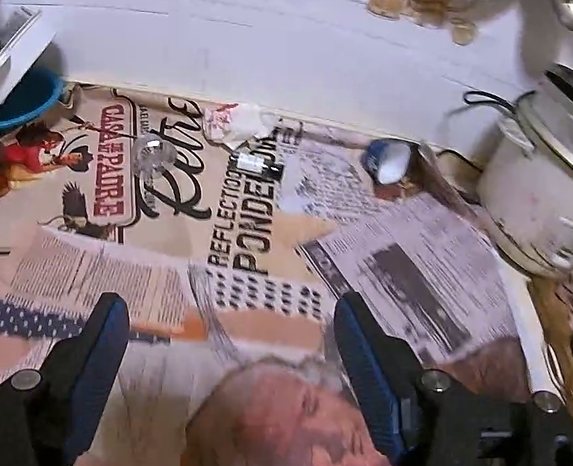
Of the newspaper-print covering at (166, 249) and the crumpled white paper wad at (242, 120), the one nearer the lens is the newspaper-print covering.
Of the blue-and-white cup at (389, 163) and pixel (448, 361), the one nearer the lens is pixel (448, 361).
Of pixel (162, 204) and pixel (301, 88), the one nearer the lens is pixel (162, 204).
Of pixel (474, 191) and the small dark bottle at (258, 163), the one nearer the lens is the small dark bottle at (258, 163).
